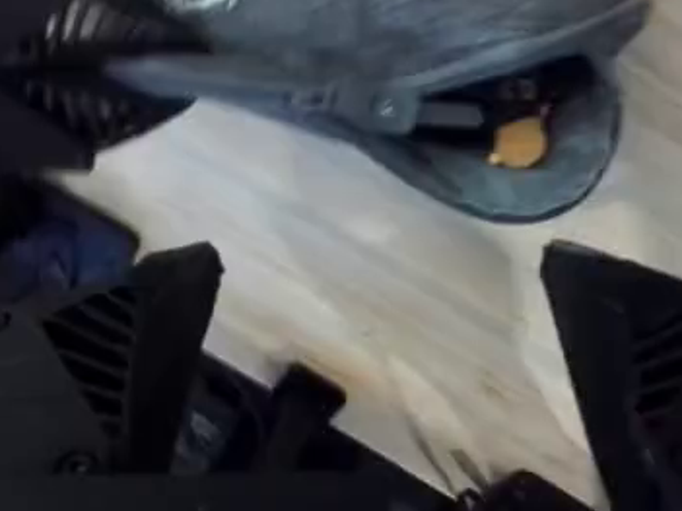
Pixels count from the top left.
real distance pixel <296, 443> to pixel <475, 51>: 12.4 inches
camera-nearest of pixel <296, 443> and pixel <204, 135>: Pixel <204, 135>
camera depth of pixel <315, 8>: 10.8 inches
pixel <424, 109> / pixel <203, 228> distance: 8.8 inches
